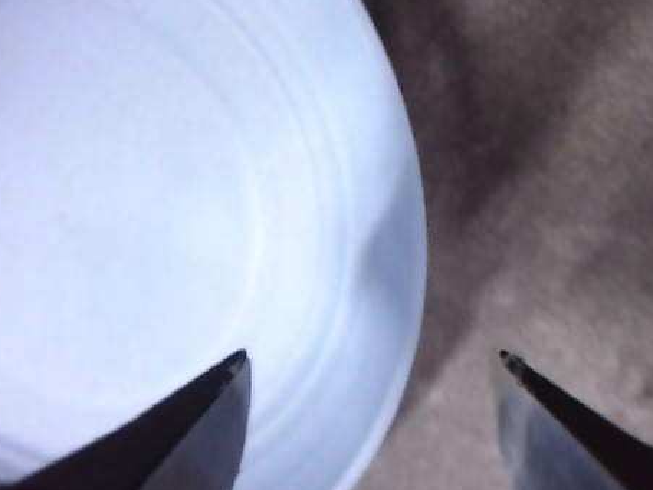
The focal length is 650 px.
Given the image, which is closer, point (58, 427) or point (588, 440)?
point (588, 440)

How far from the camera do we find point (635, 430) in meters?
0.158

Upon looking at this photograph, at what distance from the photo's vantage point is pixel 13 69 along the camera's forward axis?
0.170 metres

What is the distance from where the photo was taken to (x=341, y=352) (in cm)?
16.8

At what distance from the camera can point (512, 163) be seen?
150 millimetres

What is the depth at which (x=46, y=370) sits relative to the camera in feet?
0.642

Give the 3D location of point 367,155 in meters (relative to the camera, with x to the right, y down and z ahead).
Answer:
(0.009, -0.020, 0.147)

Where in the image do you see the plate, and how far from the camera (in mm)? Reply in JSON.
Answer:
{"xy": [125, 188], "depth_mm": 173}

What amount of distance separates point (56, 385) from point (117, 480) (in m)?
0.126

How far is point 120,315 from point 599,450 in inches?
5.30

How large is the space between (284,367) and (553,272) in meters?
0.075

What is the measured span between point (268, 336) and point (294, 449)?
0.098 ft

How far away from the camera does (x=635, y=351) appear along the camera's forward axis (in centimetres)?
15.3

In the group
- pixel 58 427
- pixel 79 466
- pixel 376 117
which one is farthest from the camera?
pixel 58 427

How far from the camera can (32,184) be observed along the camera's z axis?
7.06 inches

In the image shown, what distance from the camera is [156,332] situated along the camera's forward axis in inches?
7.21

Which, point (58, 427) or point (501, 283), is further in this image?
point (58, 427)

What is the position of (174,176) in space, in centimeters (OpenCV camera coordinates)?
(-3.8, -1.8, 16.9)
